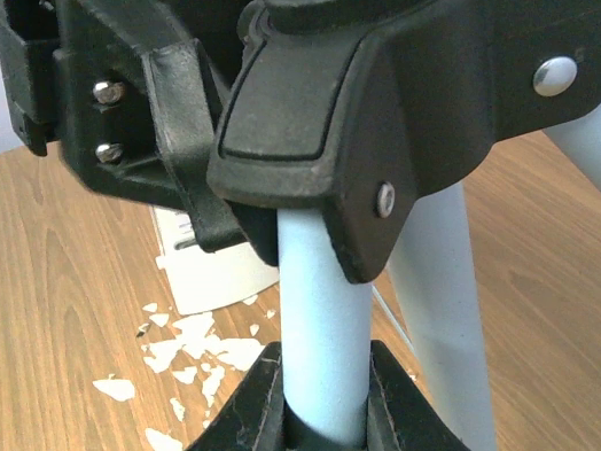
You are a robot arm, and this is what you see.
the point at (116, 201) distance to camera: 20.3 inches
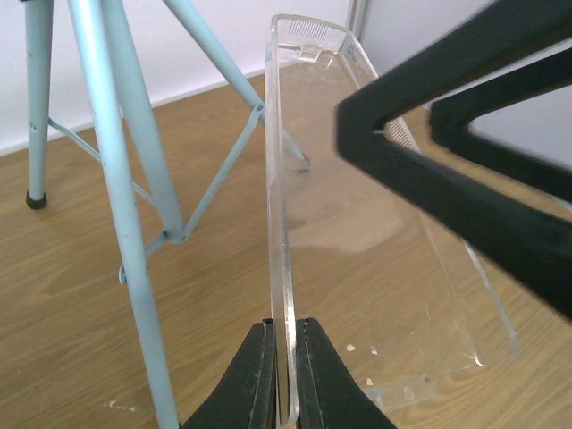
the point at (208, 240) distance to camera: 15.1 inches
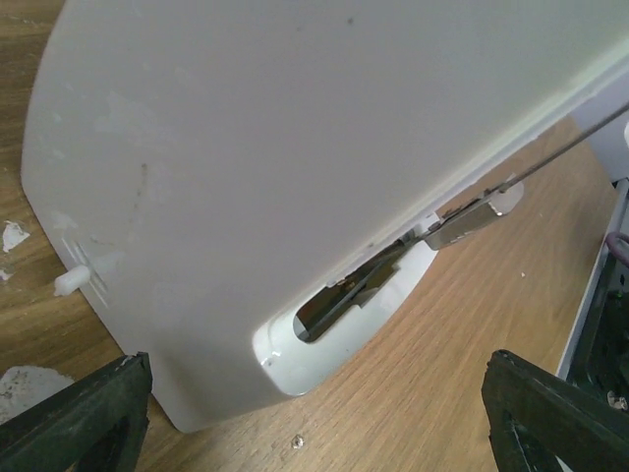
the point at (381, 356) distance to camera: 7.0 inches
